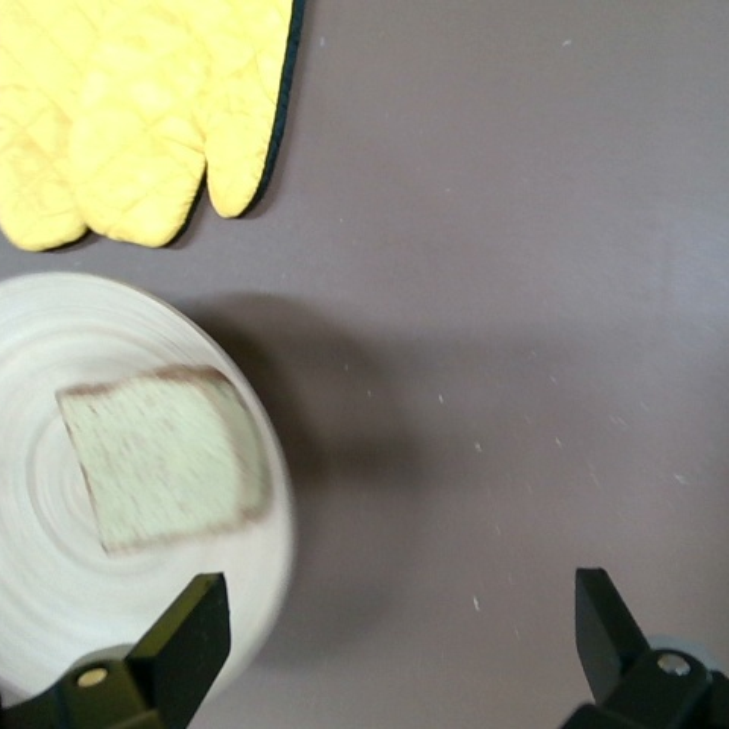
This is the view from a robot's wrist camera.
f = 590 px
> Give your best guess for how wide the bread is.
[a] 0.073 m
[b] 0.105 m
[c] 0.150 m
b
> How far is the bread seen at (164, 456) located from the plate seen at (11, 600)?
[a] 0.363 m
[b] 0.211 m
b
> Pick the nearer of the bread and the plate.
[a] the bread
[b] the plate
a
